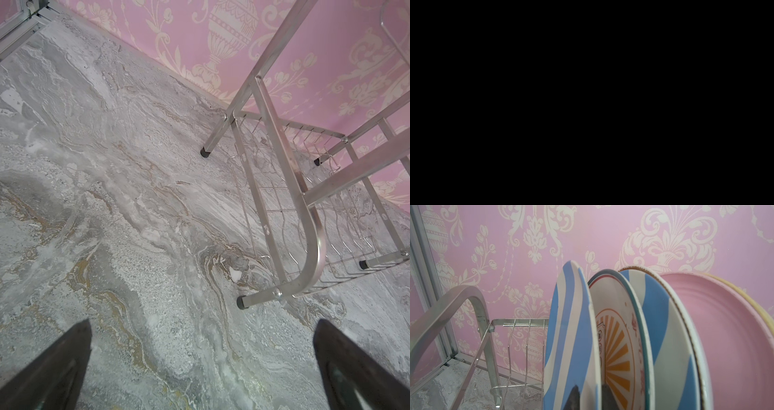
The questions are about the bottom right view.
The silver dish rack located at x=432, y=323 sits 12.7 cm from the gripper's fingertips.
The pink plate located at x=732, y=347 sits 13.9 cm from the gripper's fingertips.
